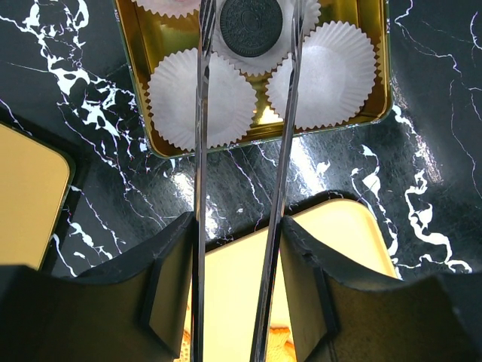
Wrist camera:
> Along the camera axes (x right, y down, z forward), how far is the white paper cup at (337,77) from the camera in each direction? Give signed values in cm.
(7.5, -8.4, 23.2)
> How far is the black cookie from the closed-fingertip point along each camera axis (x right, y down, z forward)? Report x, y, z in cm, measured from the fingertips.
(0.8, -13.7, 6.5)
